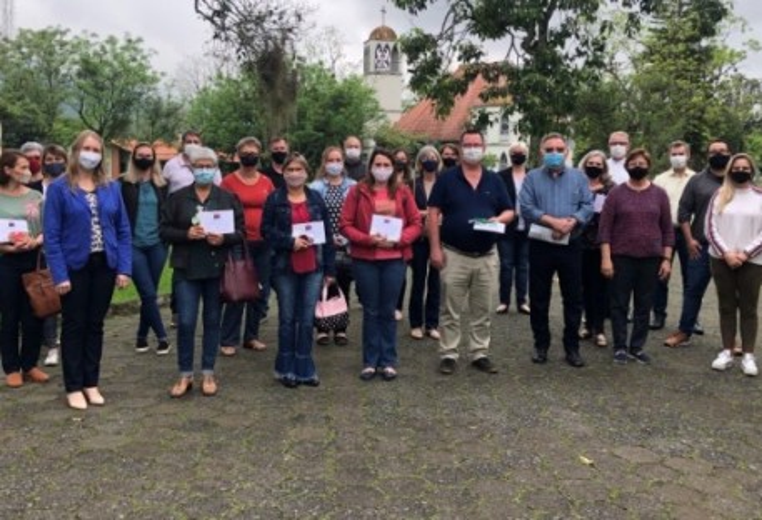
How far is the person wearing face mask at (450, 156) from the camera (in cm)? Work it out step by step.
Edge pixels: (447, 142), (447, 169)
Real size ≈ 30.6 cm
Size in the image = 169 − 142 = 27 px
Focal length ≈ 720 px
Distance from the camera = focal length × real size / size in the image = 720 × 30.6 / 27 = 816.0 cm
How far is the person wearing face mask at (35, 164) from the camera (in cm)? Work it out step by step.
Edge pixels: (27, 141), (39, 180)
Real size ≈ 39.6 cm
Size in the image = √((39 − 27)² + (180 − 141)²) = 41 px
Distance from the camera = focal length × real size / size in the image = 720 × 39.6 / 41 = 695.4 cm
